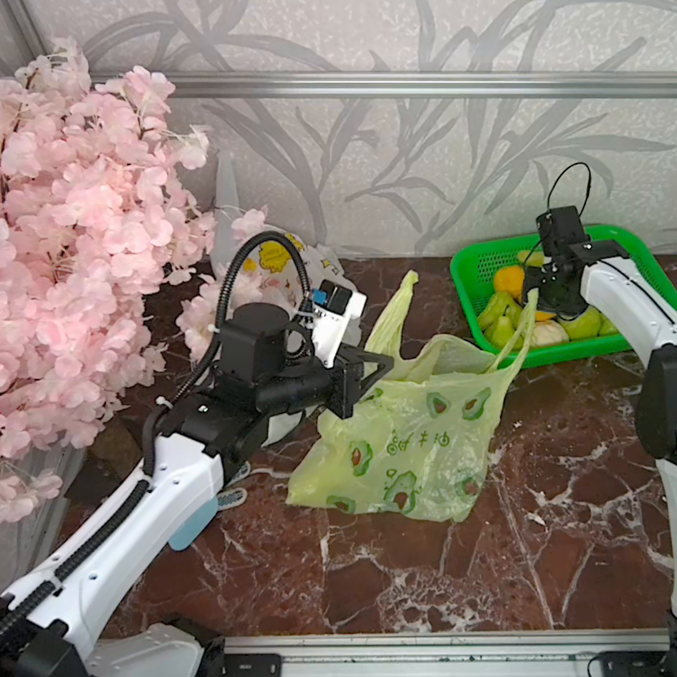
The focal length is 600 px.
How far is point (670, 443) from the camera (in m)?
0.622
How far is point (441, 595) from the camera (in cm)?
82.3
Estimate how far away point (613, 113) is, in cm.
103.1
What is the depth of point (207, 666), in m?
0.659
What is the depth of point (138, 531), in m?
0.469
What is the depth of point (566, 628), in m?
0.797
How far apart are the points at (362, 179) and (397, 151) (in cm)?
9.1
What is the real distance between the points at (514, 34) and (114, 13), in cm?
60.2
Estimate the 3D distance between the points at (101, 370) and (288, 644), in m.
0.449
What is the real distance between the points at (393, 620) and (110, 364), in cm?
49.8
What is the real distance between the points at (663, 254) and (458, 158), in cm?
51.1
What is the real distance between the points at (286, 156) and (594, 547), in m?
0.823
